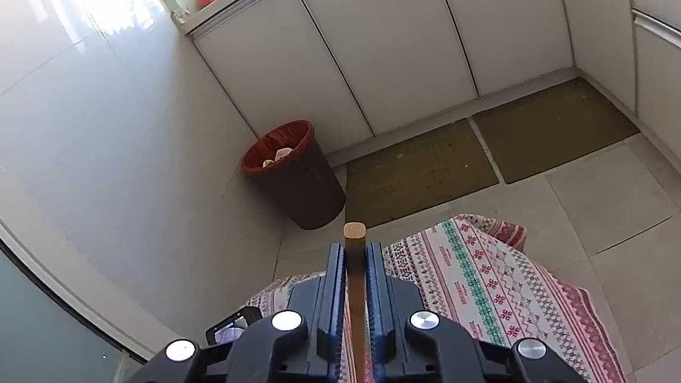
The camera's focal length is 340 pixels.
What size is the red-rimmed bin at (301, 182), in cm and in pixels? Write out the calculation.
Real span ≈ 36.6 cm
Opposite edges: (269, 132), (315, 228)
Span in pixels = √((315 − 269)² + (228 − 132)²) = 106 px
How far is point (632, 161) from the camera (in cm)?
73.4
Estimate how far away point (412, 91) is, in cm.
113.9
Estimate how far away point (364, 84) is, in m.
1.12
